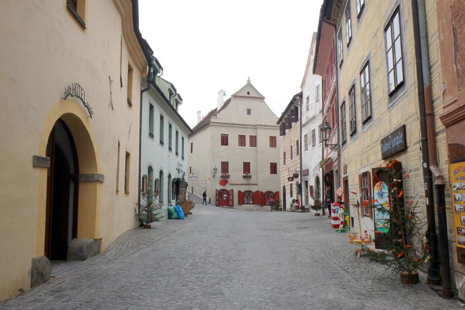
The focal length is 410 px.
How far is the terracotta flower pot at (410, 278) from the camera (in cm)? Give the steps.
Edge pixels: (399, 277), (419, 277)
Actual span ≈ 29.1 cm
Span in pixels = 419 - 399 = 20 px
Distance = focal length × actual span / span in pixels = 410 × 29.1 / 20 = 596.5 cm
